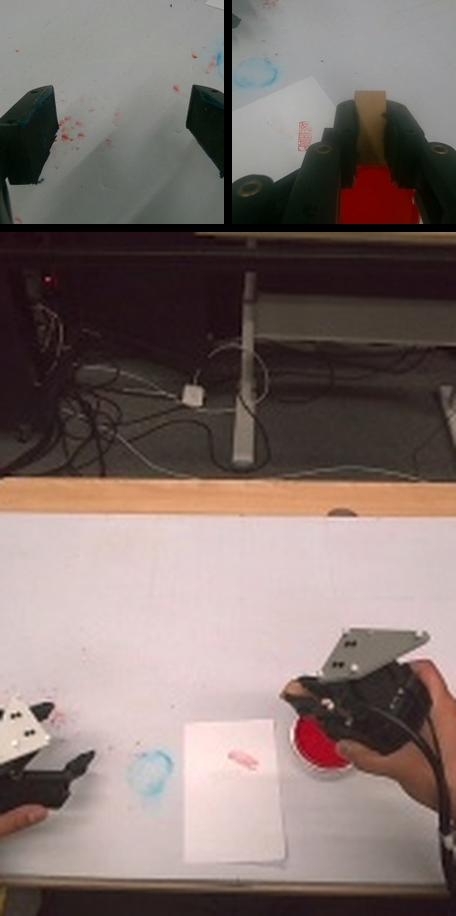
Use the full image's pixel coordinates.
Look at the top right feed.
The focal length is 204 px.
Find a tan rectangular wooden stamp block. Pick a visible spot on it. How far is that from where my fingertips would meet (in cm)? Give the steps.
Where the fingertips would meet: pixel (368, 123), depth ≈ 11.2 cm
Tan rectangular wooden stamp block: pixel (370, 116), depth ≈ 9.6 cm
Forward = object depth - fingertip depth = 9.6 - 11.2 = -1.6 cm
Right of the fingertips ≈ -0.1 cm
Down from the fingertips ≈ -0.4 cm
Total distance = sqrt(forward^2 + right^2 + down^2) = sqrt((-1.6)^2 + (-0.1)^2 + (-0.4)^2) = 1.7 cm
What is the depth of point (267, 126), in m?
0.21
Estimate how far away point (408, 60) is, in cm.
27.7
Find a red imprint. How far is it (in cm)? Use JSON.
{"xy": [305, 136], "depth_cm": 20.6}
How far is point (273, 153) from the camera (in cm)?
19.4
